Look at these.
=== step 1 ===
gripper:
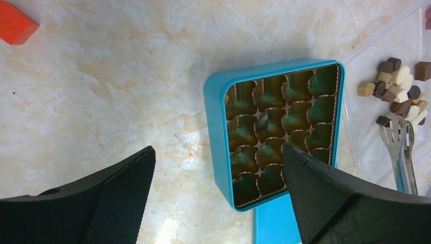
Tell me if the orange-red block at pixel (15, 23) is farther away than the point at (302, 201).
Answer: Yes.
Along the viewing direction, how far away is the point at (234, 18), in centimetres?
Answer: 27.1 cm.
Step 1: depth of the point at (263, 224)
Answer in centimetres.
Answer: 40.0 cm.
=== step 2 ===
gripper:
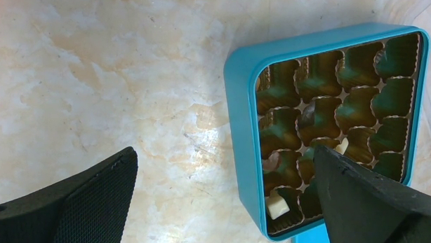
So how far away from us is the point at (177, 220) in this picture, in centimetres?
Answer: 32.3 cm.
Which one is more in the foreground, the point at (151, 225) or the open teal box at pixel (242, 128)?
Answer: The open teal box at pixel (242, 128).
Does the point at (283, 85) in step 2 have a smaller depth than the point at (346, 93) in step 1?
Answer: Yes.
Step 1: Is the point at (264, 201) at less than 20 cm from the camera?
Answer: No.
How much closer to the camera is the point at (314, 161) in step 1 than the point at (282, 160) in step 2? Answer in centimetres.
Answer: 18.0 cm.
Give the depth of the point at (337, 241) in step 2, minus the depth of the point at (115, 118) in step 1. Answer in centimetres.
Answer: -13.8 cm.
